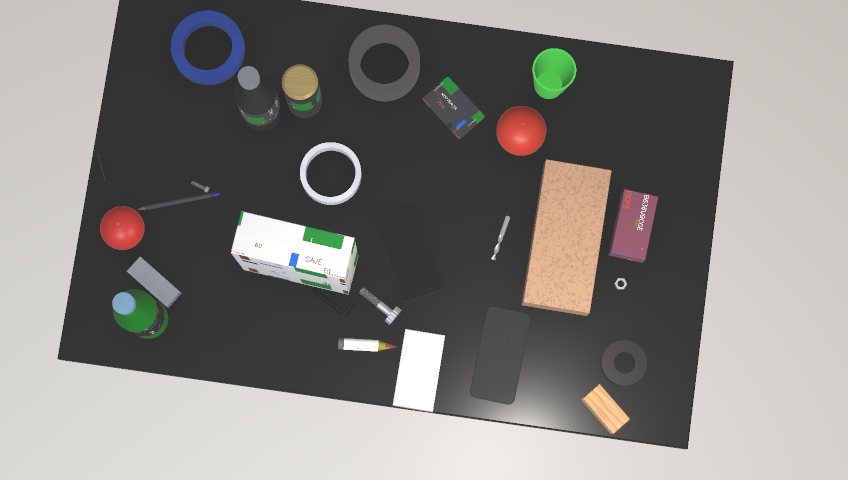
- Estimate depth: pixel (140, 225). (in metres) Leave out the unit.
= 2.53
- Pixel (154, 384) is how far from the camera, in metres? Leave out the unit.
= 3.18
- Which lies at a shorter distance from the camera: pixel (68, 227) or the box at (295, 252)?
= box at (295, 252)
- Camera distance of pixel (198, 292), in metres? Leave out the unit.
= 2.56
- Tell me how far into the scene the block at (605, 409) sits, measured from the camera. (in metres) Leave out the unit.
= 2.51
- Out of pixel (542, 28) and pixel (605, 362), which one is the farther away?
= pixel (542, 28)
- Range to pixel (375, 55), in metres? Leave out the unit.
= 2.61
